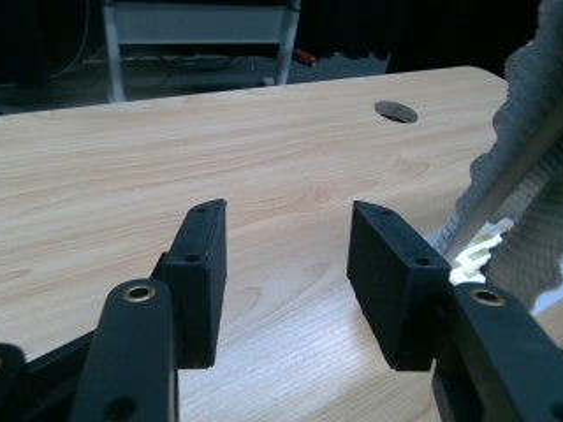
the surface at x=185, y=192 depth (from camera): 27.6cm
camera range to the surface at x=372, y=153: 36.2cm
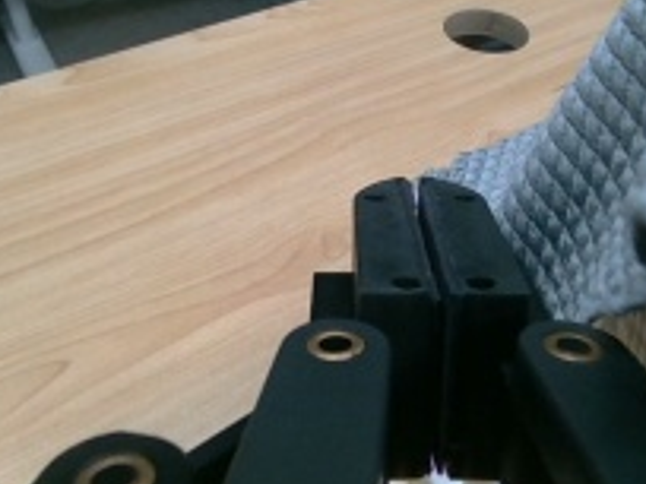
the surface at x=327, y=298 depth (from camera): 9.3cm
camera range to the surface at x=30, y=302: 25.2cm
